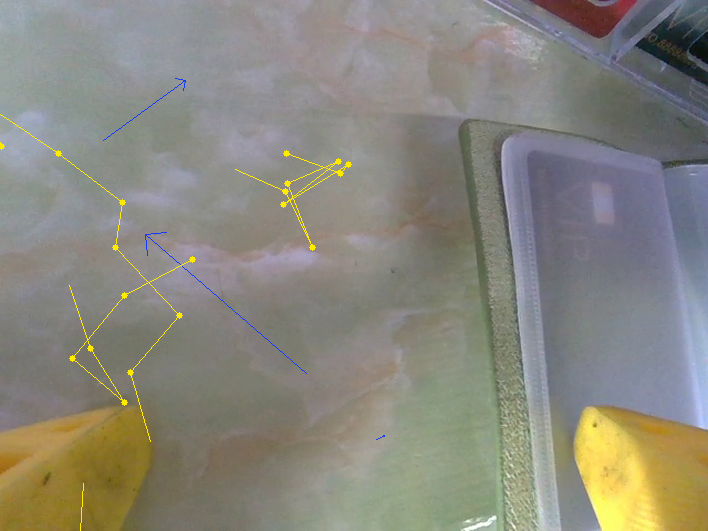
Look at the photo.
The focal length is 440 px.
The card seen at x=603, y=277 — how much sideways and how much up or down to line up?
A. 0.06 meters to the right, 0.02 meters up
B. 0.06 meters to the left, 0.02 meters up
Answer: A.
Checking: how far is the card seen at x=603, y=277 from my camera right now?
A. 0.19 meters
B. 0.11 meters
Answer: B.
